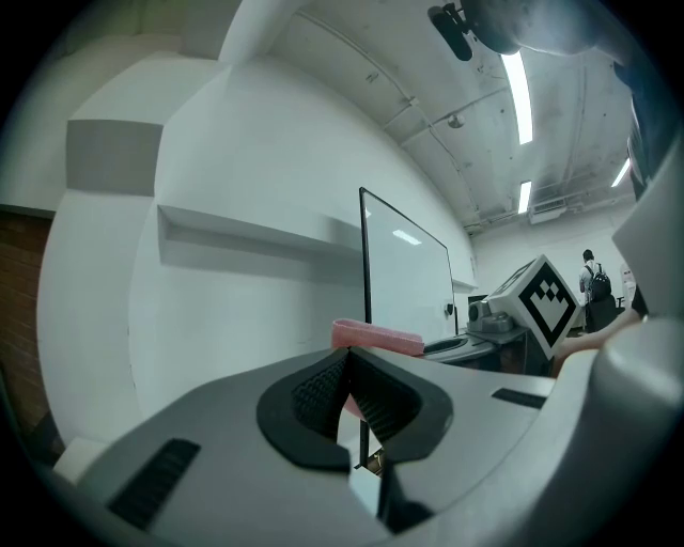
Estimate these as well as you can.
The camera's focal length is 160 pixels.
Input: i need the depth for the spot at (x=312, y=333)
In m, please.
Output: 0.73 m
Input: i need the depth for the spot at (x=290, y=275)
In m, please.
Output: 0.71 m
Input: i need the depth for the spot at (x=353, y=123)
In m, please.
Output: 1.09 m
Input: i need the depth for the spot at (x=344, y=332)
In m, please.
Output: 0.15 m
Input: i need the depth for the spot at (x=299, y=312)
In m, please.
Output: 0.71 m
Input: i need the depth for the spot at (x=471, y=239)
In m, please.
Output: 4.26 m
